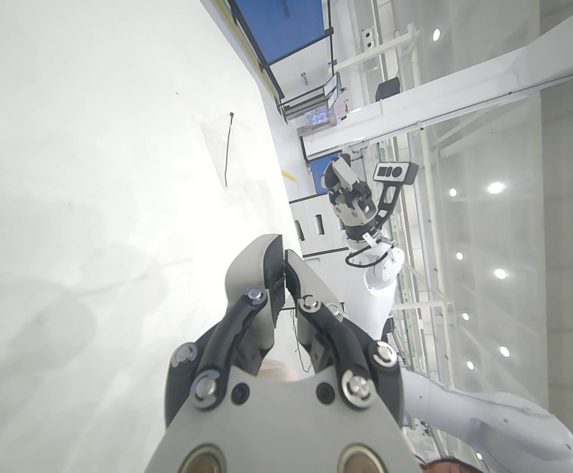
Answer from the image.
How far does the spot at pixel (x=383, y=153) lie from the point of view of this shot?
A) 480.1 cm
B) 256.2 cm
A
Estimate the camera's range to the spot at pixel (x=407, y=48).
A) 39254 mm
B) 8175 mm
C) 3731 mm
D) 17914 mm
C
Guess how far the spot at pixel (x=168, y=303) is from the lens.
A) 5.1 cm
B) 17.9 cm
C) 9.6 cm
B
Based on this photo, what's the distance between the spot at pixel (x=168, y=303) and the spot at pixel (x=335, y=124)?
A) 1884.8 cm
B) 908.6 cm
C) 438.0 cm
C
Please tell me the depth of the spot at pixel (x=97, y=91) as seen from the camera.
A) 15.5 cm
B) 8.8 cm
A
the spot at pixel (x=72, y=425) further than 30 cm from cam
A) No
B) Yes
A
